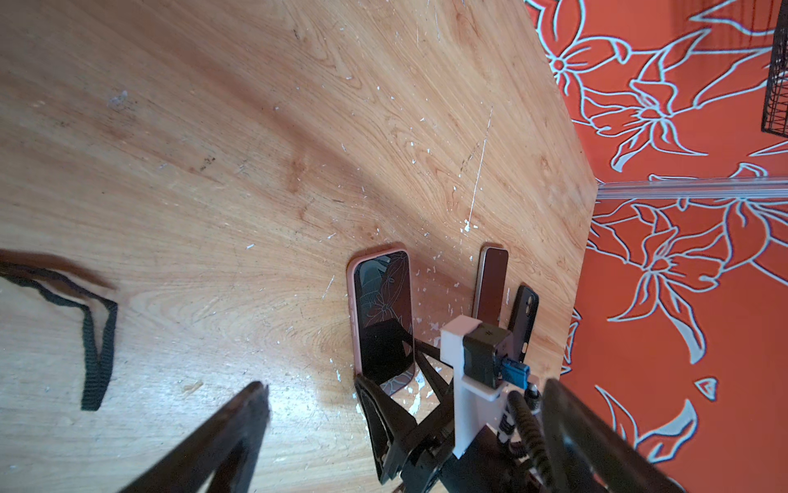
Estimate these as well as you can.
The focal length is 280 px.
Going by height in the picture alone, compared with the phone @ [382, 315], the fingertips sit lower.
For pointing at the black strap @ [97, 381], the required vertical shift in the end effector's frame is down.
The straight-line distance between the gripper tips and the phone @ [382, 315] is 19.1 centimeters.
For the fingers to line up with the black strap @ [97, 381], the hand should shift 17.1 centimeters to the left.
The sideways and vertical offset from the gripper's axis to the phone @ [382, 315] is 1.6 centimeters to the left and 10.6 centimeters down.
